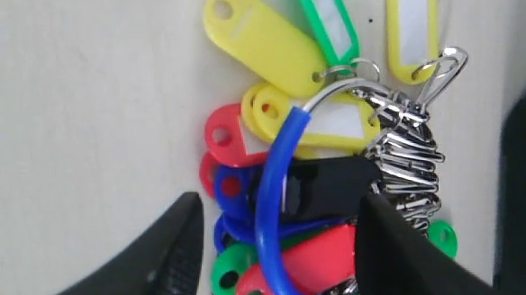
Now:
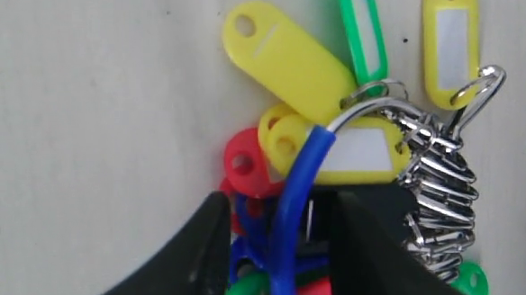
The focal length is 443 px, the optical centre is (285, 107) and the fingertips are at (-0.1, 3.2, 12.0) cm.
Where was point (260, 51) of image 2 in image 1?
[238, 32]
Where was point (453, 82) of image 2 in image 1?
[415, 59]
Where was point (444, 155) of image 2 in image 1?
[410, 129]
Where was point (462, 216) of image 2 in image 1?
[426, 181]
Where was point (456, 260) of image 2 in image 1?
[424, 224]
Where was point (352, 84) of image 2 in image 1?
[323, 62]
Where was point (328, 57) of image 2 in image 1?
[300, 37]
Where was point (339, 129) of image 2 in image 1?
[313, 109]
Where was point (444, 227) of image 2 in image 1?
[409, 192]
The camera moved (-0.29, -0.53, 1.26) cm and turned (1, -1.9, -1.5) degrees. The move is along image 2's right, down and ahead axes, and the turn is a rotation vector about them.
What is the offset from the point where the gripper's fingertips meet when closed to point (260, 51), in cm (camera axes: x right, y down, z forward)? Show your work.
Same point in image 1: (238, 32)
Lens distortion: small
Without the rotation = (238, 32) rotated by (-1, 1.9, 1.5) degrees = (255, 39)
Disparity in y = 39 - 51 = -12 px
Pixels from centre = 39 - 107 = -68 px
Depth = (focal length * move down - pixels from centre * move ahead) / disparity = (443 * (-0.53) - (-68) * 1.26) / (-12) = (-234.79 - (-85.68)) / (-12) = -149.11 / (-12) = 12.4 cm
Right of the camera = (x - centre x) * depth / focal length = (260 - 285) * 12.4 / 443 = -0.7 cm
Down from the camera = (y - centre y) * depth / focal length = (51 - 107) * 12.4 / 443 = -1.6 cm
Offset = (right, down, depth) - fingertips = (-0.7, -1.6, 12.4) - (-0.1, 3.2, 12.0) = (-0.6, -4.8, 0.4) cm
Between the fingers? no
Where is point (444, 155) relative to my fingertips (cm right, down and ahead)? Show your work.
Same point in image 1: (410, 129)
Lens distortion: small
Without the rotation = (410, 129) rotated by (-1, 1.9, 1.5) degrees = (425, 141)
Disparity in x = 425 - 444 = -19 px
Pixels from centre = 425 - 285 = 140 px
Depth = (focal length * move right - pixels from centre * move ahead) / disparity = (443 * (-0.29) - 140 * 1.26) / (-19) = (-128.47 - 176.4) / (-19) = -304.87 / (-19) = 16.0 cm
Right of the camera = (x - centre x) * depth / focal length = (444 - 285) * 16.0 / 443 = 5.7 cm
Down from the camera = (y - centre y) * depth / focal length = (155 - 107) * 16.0 / 443 = 1.7 cm
Offset = (right, down, depth) - fingertips = (5.7, 1.7, 16.0) - (-0.1, 3.2, 12.0) = (5.8, -1.5, 4.0) cm
Between the fingers? no
